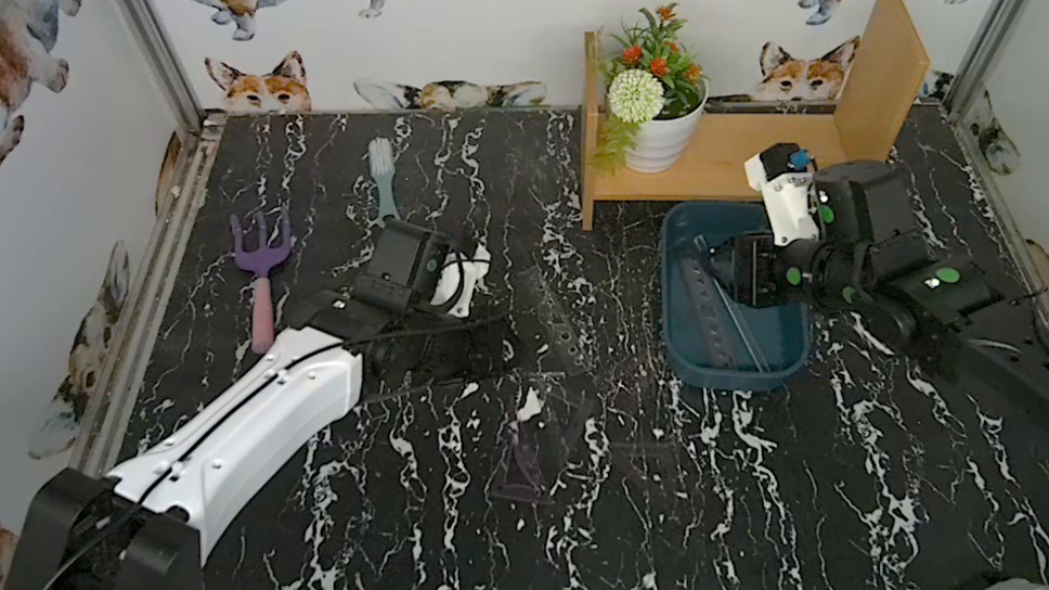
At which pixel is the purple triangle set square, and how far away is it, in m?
(518, 477), 0.885 m
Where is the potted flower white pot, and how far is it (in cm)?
(655, 95), 93.4 cm
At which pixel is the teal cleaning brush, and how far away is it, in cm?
(381, 150), 119.0 cm
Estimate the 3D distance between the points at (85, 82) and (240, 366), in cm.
37.8
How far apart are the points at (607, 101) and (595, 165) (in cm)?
8.9
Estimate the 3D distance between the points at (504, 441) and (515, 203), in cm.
34.1
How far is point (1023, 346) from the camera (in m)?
0.533
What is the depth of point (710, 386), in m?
0.948
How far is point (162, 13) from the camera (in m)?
1.124
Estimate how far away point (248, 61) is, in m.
1.192
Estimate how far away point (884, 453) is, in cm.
90.0
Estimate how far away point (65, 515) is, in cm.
42.9
